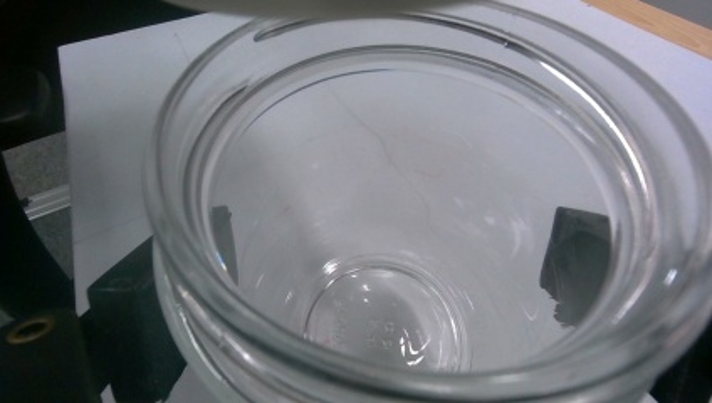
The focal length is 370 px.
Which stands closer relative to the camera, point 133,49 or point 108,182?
point 108,182

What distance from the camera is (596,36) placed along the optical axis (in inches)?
13.82

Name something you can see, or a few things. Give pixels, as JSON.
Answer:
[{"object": "clear glass jar", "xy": [420, 227]}]

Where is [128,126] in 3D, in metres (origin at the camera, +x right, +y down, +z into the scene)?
(-0.177, -0.058, 0.283)

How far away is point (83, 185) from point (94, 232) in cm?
4.7

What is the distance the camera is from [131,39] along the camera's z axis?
0.349m

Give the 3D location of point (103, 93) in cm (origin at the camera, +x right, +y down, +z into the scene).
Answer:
(-21.3, -9.1, 30.6)

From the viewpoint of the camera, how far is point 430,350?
160mm

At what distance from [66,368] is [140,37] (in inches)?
15.38

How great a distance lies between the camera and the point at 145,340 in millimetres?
59

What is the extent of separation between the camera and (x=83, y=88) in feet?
1.013

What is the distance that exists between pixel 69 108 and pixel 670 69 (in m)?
0.511

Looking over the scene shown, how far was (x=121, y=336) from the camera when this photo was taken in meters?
0.058

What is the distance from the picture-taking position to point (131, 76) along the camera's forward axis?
0.318 m

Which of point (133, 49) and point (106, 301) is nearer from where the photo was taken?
point (106, 301)

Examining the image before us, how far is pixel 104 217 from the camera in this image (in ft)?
0.754

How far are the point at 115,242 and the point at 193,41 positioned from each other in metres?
0.221
